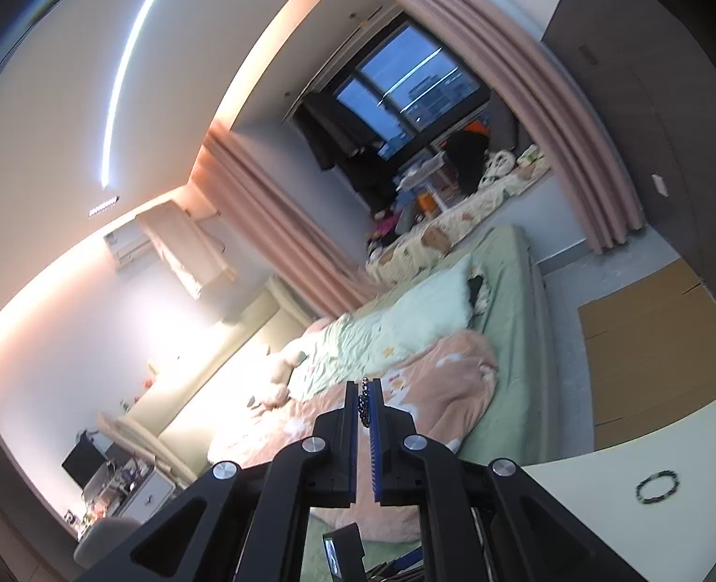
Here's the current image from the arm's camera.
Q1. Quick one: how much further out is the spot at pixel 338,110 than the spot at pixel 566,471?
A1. 1.80 meters.

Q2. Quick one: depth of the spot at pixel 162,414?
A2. 1.59 meters.

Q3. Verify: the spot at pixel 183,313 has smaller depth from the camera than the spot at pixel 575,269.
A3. No.

